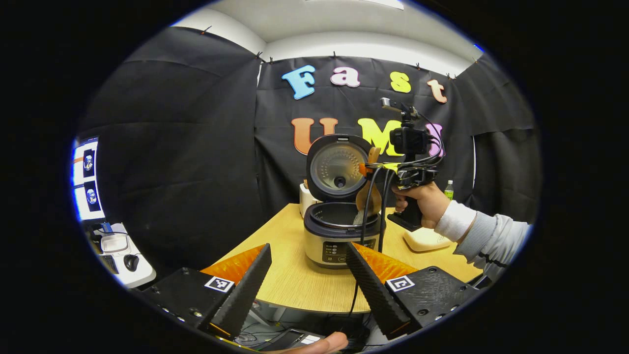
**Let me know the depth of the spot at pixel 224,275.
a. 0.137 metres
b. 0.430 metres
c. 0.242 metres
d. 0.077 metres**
d. 0.077 metres

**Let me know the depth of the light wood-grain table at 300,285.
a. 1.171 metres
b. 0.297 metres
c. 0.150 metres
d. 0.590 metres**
b. 0.297 metres

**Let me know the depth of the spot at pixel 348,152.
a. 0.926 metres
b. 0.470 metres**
b. 0.470 metres

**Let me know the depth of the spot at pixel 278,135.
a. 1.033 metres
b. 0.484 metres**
a. 1.033 metres

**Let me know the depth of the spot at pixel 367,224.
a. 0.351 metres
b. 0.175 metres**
a. 0.351 metres

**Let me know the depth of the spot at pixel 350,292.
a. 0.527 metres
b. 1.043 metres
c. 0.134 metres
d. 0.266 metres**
d. 0.266 metres

